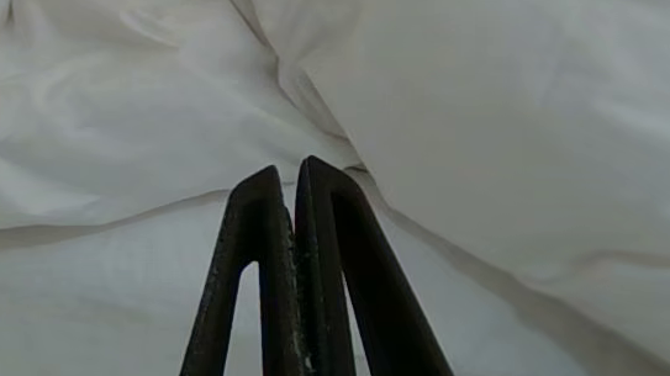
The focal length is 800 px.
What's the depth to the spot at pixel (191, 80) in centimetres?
51 centimeters.
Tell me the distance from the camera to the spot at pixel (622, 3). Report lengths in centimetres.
49 centimeters.
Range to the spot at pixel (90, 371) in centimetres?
55 centimeters.
